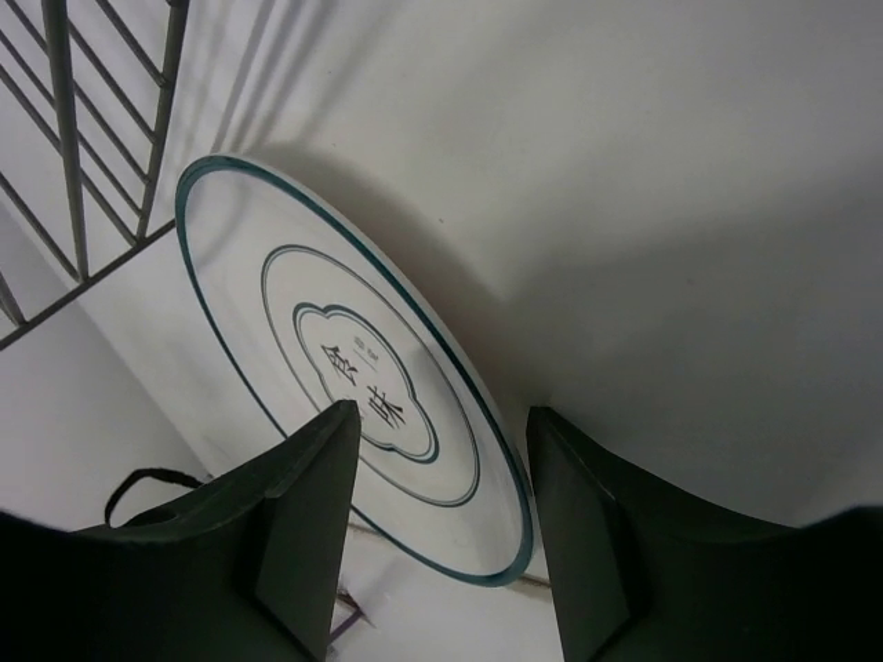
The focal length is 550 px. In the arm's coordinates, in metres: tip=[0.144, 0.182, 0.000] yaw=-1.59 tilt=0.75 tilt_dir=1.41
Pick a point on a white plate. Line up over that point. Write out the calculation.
White plate: pixel (313, 316)
Where the gripper would land: (452, 406)
Offset right in the image ~ -0.060 m
Offset up in the image ~ -0.001 m
Image right, in the arm's axes = (cos(yaw), sin(yaw)) = (cos(-1.59), sin(-1.59)) = (-0.019, -1.000)
Image up, in the arm's axes = (-sin(yaw), cos(yaw)) = (1.000, -0.019)
Move = offset right * image right + offset up * image up = -0.060 * (-0.019, -1.000) + (-0.001) * (1.000, -0.019) = (0.000, 0.060) m
Goal = tip + move = (0.144, 0.182) + (0.000, 0.060) = (0.144, 0.242) m
Distance to move = sqrt(0.000**2 + 0.060**2) = 0.060 m
Already lined up (within 0.02 m)? 0.060 >= 0.02, so no
